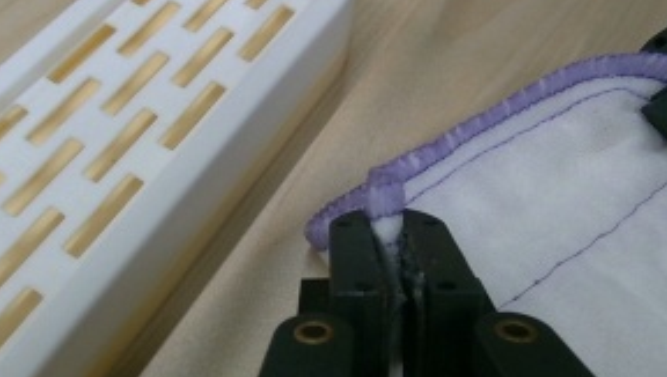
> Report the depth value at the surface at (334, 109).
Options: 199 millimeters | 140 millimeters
140 millimeters
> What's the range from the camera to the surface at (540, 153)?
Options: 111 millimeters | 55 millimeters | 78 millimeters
111 millimeters
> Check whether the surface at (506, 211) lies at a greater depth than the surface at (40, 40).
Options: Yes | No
No
